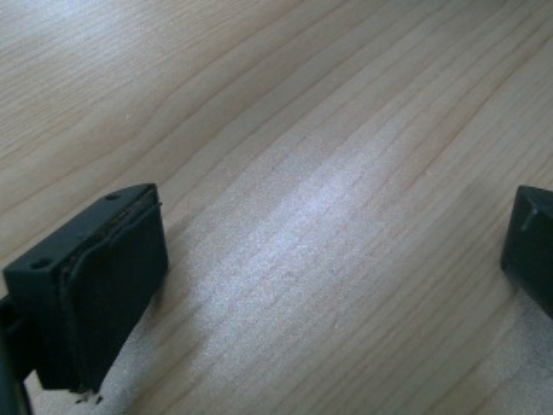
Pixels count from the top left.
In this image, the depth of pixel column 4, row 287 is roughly 102 mm.
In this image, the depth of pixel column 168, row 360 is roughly 92 mm.
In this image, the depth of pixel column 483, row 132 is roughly 111 mm.
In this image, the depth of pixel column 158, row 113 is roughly 122 mm.
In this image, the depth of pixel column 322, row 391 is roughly 87 mm.
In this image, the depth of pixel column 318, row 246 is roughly 101 mm.
